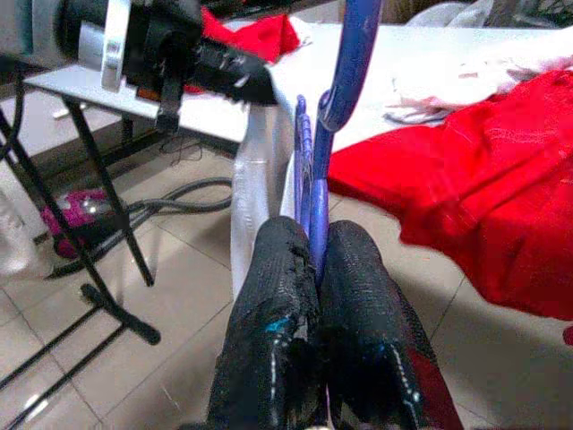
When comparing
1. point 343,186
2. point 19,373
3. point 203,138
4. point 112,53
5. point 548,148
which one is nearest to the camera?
point 112,53

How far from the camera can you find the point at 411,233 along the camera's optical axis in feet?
1.079

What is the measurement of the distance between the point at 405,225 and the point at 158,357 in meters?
0.892

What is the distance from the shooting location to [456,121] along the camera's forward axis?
388mm

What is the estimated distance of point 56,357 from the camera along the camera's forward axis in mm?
1051

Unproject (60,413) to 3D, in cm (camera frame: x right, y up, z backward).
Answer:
(-55.3, -49.7, -90.1)

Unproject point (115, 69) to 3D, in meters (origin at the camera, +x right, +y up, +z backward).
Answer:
(-0.093, 0.078, -0.198)

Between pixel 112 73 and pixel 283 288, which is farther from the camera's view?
pixel 112 73

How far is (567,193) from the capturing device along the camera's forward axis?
264mm

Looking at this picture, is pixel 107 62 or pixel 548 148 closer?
pixel 107 62

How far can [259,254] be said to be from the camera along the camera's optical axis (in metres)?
0.076

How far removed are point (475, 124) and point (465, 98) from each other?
2.58 inches

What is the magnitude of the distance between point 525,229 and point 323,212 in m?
0.260

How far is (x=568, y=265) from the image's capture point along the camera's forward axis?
10.52 inches

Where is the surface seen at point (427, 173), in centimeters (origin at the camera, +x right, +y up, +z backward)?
(12.7, 3.4, -32.2)

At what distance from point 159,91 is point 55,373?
1087 mm

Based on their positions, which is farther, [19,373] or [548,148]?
[19,373]

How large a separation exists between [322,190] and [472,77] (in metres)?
0.432

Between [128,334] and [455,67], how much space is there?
1069 millimetres

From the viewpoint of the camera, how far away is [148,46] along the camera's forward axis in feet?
0.654

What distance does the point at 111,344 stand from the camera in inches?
41.54

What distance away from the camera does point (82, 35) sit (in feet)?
0.647

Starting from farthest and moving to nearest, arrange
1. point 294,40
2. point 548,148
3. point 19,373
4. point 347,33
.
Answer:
point 19,373, point 294,40, point 548,148, point 347,33
